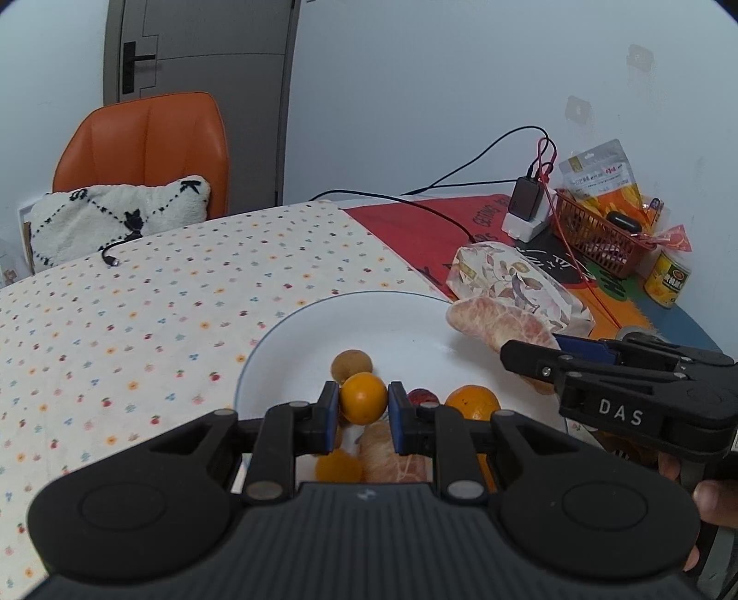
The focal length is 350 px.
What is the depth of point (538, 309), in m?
0.26
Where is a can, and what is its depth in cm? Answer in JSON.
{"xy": [657, 284], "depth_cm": 44.3}
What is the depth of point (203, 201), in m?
0.64
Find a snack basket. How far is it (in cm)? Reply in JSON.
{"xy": [605, 244], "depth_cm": 47.9}
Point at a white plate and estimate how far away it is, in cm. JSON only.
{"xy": [403, 330], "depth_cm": 26.6}
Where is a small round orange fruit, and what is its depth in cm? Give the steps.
Pixel: (362, 392)
Edges: (363, 372), (363, 425)
Size in pixels = 425 − 372 = 53 px
Real size ≈ 2.4 cm
Distance = focal length × real size / size in pixels = 350 × 2.4 / 53 = 15.8 cm
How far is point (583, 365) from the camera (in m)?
0.14
